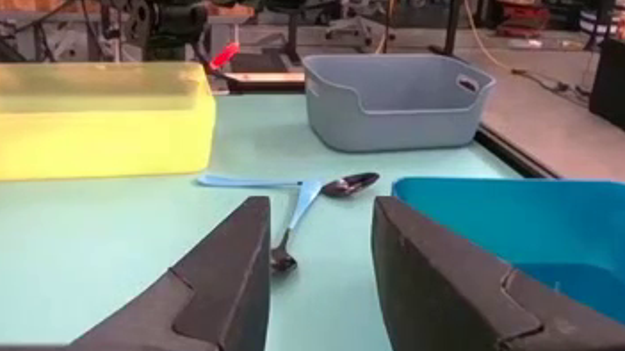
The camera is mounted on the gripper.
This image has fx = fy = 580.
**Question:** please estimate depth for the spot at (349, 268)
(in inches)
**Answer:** Approximately 17.1 inches

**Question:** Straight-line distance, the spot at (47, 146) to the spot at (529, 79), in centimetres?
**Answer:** Approximately 435.4 centimetres

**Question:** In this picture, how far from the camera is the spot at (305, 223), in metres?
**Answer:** Approximately 0.492 metres

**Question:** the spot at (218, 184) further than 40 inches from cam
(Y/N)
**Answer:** N

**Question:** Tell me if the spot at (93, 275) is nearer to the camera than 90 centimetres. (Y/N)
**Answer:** Y

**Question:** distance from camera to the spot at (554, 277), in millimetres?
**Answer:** Approximately 443 millimetres

